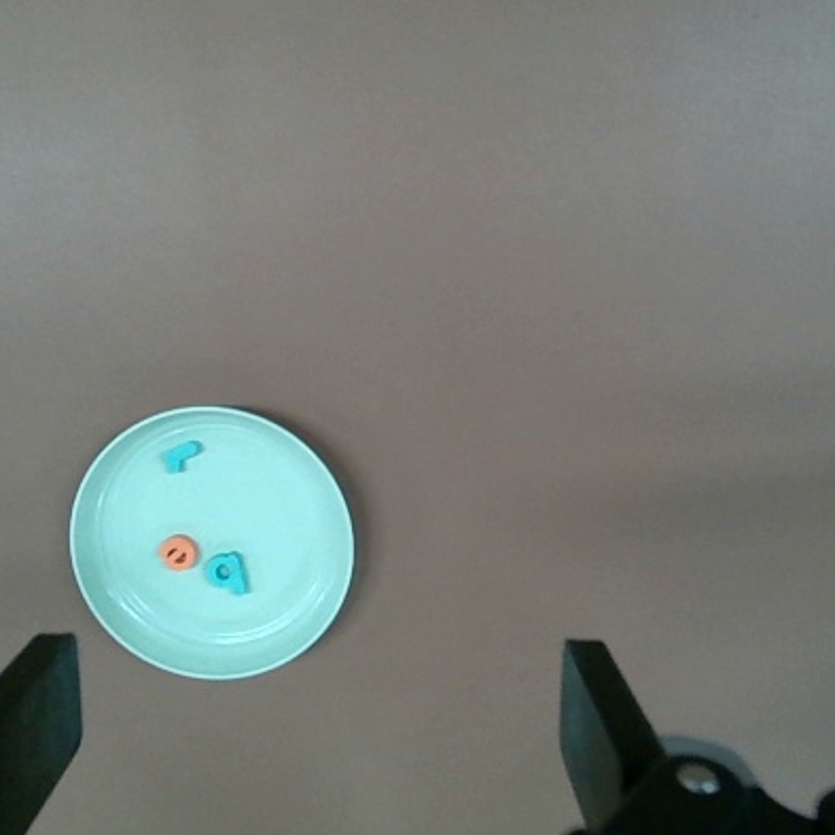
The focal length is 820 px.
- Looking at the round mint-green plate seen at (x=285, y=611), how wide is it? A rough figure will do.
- Approx. 20 centimeters.
